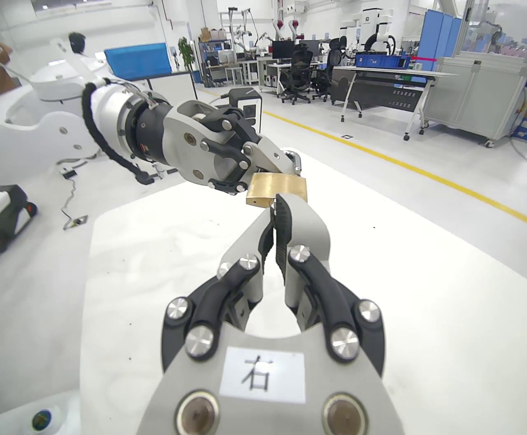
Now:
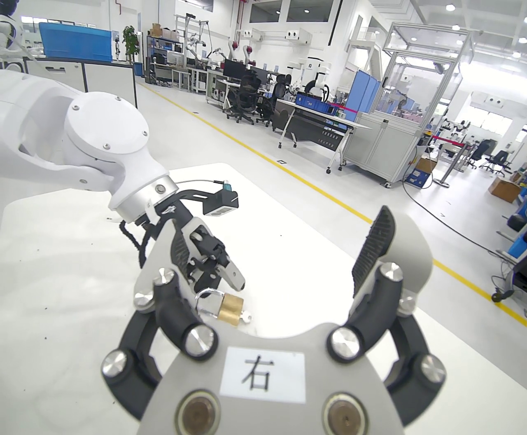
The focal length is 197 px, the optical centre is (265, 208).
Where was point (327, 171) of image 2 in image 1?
[405, 138]
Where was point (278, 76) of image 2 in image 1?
[331, 42]
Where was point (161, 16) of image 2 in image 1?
[207, 18]
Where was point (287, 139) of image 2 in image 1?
[350, 110]
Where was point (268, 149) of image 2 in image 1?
[330, 125]
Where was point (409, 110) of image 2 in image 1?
[505, 44]
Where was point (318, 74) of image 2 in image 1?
[379, 25]
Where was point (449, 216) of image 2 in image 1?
out of view
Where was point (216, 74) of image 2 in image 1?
[266, 60]
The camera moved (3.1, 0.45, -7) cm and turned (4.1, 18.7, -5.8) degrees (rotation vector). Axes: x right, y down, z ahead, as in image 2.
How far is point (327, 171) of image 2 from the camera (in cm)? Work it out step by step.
Same point in image 1: (405, 138)
Lens distortion: small
Without the rotation = (405, 138) rotated by (-4.1, -18.7, 5.8) degrees = (327, 172)
Shift in y = 172 - 171 = 1 px, too small to triangulate
Estimated depth ≈ 292.5 cm
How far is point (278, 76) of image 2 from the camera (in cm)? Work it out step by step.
Same point in image 1: (331, 42)
Lens distortion: too large to triangulate
Estimated depth ≈ 438.1 cm
